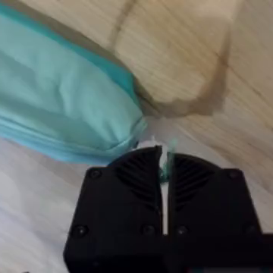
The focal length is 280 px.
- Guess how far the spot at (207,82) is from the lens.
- ~21.1 cm
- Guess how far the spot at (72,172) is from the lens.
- ~29.8 cm
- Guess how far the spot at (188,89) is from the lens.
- ~21.8 cm
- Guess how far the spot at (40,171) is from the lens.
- ~31.1 cm
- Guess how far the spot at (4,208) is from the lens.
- ~36.0 cm
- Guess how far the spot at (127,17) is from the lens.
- ~20.5 cm
